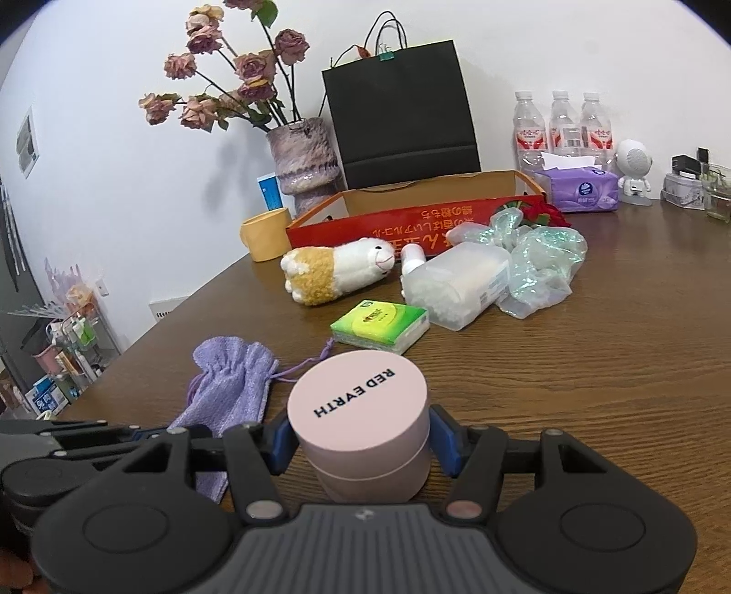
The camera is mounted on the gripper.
Q1. Which is more close to camera, the spot at <162, 246> or the pink jar near <361, 425>?
A1. The pink jar near <361, 425>.

Q2. What's the depth of the spot at <569, 198> in this frame (inches)? A rough figure will do.
A2. 18in.

Q3. Which one is less deep in the scene, the spot at <612, 135> or the spot at <613, 354>?
A3. The spot at <613, 354>.

Q4. which is nearer, the spot at <491, 317> or the spot at <406, 450>
A4. The spot at <406, 450>.

Q5. Report the point-to-point distance between the pink jar near <361, 425> and the spot at <491, 317>. [inches] A rough figure will do.
A5. 8in.

